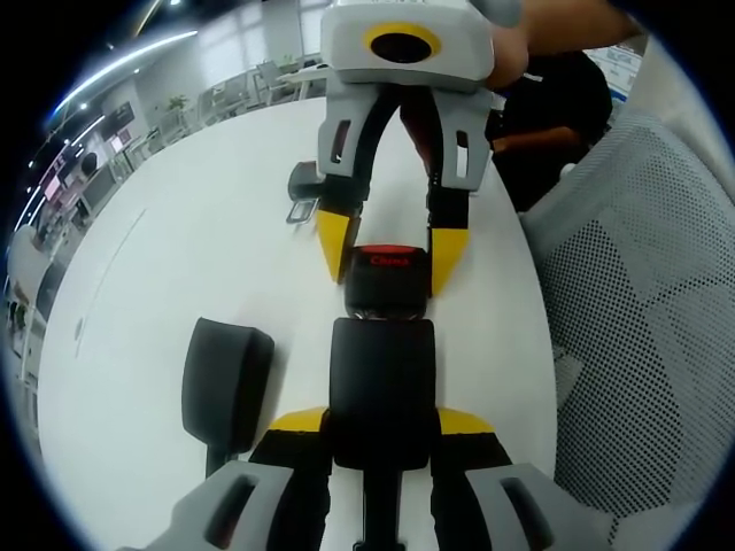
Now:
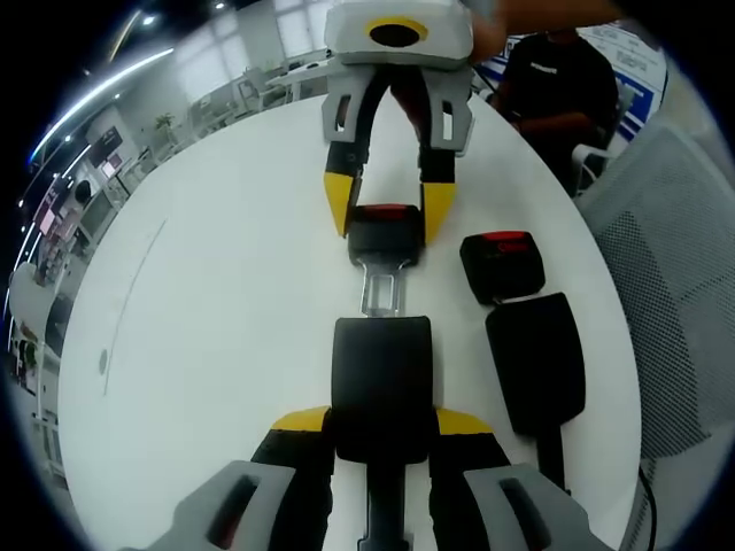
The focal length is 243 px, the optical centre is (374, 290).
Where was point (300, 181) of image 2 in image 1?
[240, 185]
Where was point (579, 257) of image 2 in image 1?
[501, 277]
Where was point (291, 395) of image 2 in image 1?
[177, 366]
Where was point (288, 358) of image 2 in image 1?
[182, 337]
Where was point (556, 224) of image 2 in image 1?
[481, 238]
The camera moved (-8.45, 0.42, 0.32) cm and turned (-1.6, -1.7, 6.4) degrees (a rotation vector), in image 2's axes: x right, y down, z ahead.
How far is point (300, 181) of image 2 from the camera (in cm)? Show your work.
In image 1: (240, 185)
Lens distortion: too large to triangulate
Depth ≈ 23.6 cm
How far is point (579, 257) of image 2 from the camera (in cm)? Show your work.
In image 1: (501, 277)
Lens distortion: too large to triangulate
Depth ≈ 16.0 cm
